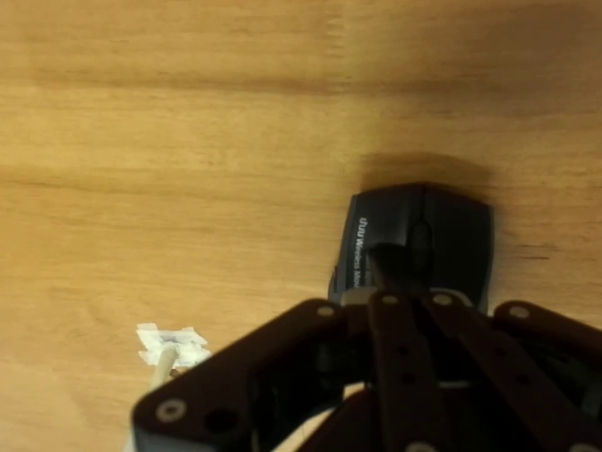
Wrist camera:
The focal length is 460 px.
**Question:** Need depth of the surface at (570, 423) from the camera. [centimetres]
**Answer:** 7.4 cm

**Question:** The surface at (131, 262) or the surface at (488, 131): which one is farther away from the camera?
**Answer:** the surface at (131, 262)

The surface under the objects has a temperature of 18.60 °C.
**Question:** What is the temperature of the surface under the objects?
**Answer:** The surface's temperature is 18.60 °C.

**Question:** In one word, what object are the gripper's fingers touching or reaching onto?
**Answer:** Mouse

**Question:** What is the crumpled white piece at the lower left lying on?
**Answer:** On a wooden surface.

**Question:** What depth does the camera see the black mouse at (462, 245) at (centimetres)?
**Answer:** 16.7 cm

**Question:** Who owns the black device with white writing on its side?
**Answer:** Can't tell from the photo.

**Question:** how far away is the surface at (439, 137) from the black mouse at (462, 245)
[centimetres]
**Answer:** 4.0 cm

